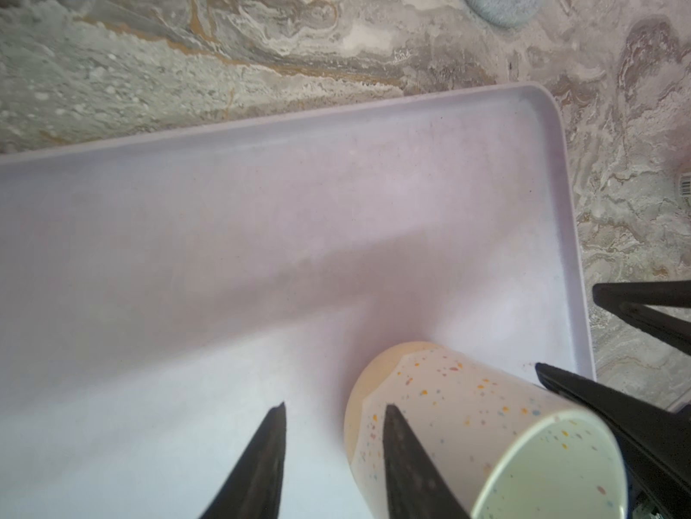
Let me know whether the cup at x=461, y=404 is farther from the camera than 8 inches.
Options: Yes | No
No

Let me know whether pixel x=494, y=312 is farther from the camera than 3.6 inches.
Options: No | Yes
Yes

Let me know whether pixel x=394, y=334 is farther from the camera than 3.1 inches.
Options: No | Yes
Yes

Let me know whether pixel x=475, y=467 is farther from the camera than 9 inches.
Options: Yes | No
No

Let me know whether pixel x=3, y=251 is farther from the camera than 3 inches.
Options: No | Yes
Yes

